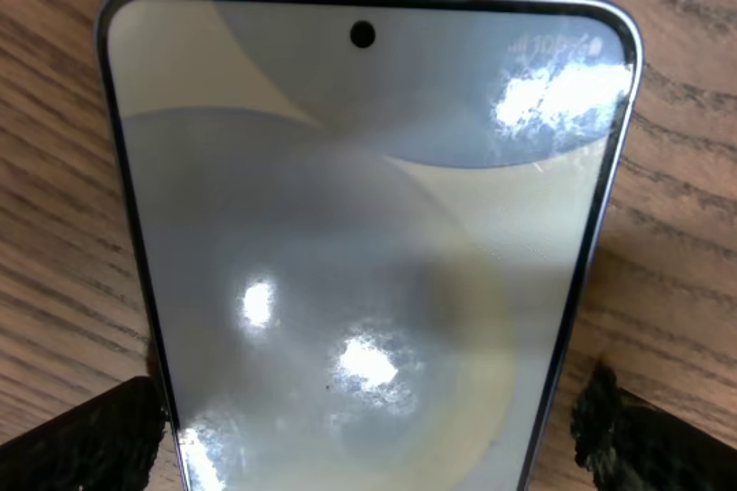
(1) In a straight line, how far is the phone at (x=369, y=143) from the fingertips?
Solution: approx 0.056 m
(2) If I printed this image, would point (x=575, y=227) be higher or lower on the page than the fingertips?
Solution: higher
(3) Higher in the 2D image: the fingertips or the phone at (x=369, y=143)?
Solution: the phone at (x=369, y=143)
